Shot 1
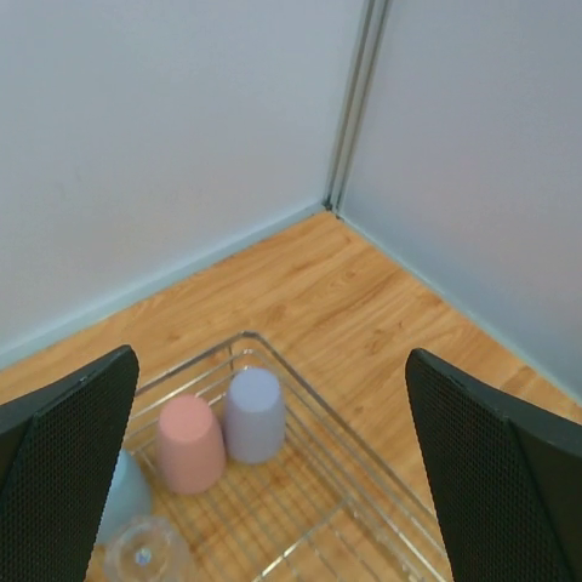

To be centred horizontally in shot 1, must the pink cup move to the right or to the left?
right
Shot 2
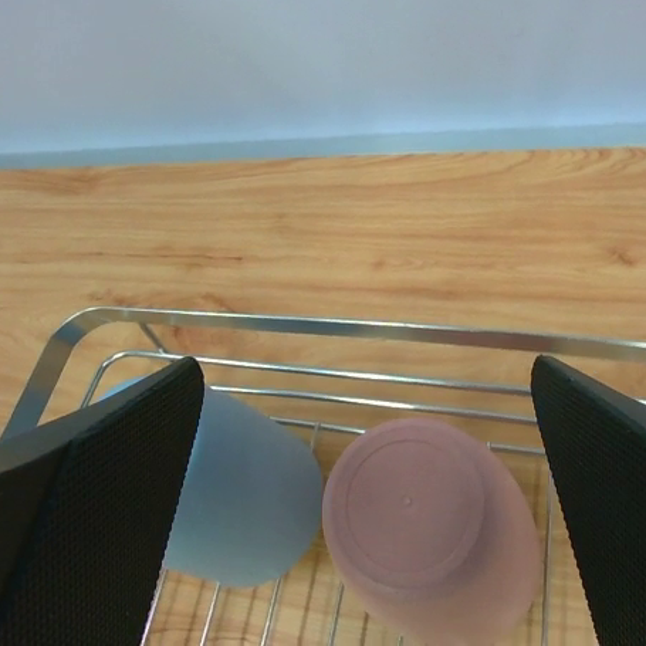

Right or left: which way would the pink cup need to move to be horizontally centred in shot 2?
left
